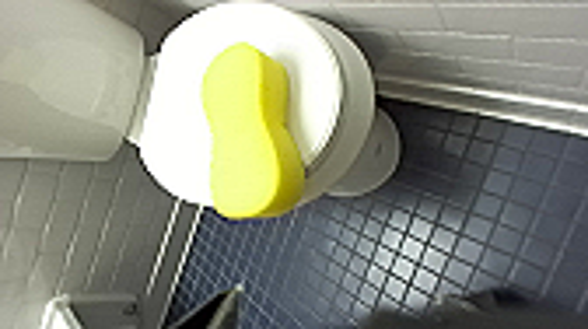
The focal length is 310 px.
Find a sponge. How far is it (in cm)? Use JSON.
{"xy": [253, 131], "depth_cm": 37.7}
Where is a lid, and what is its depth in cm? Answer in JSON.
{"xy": [176, 113], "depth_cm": 60.4}
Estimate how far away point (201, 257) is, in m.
1.181
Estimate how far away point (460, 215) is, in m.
0.668
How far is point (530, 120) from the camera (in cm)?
60.8
